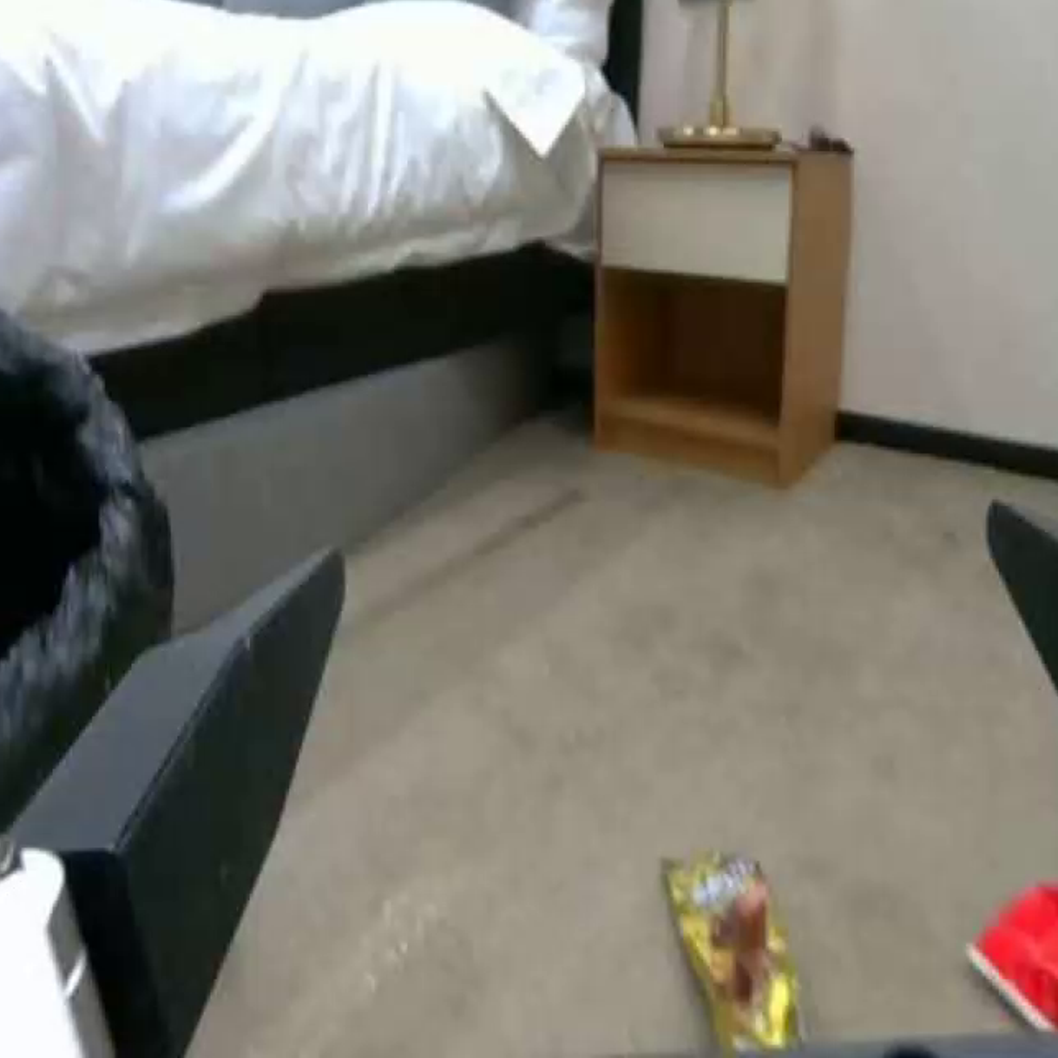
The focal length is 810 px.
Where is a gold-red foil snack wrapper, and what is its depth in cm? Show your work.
Pixel: (728, 924)
Edge pixels: (693, 964), (784, 938)
Size in pixels = sqrt((784 - 693)**2 + (964 - 938)**2) = 95 px
Physical size ~ 6.7 cm
Distance from the camera = focal length * physical size / size in pixels = 810 * 6.7 / 95 = 57.1 cm
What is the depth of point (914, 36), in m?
1.491
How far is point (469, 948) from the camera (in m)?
0.593
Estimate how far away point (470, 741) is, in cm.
80.4
